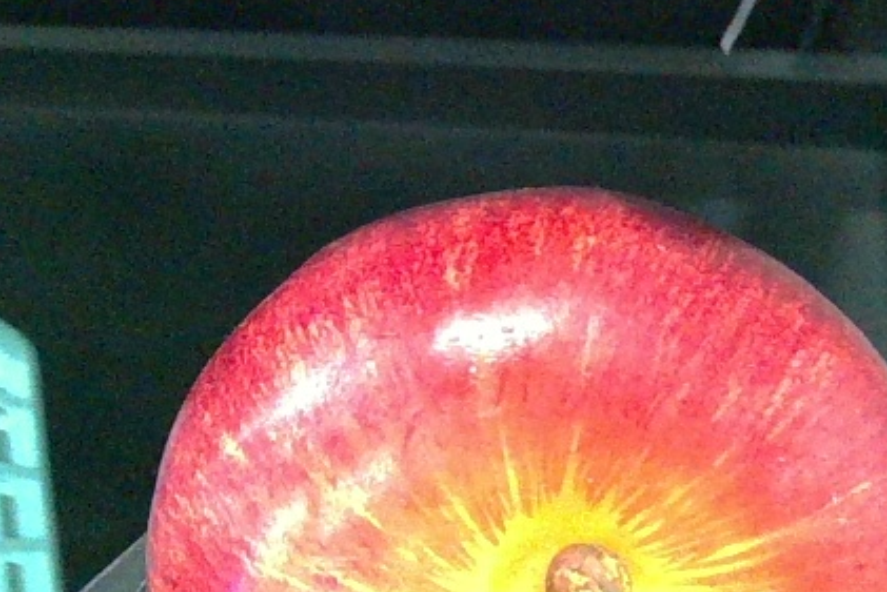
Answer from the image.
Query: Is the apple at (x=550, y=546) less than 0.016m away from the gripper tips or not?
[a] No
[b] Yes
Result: a
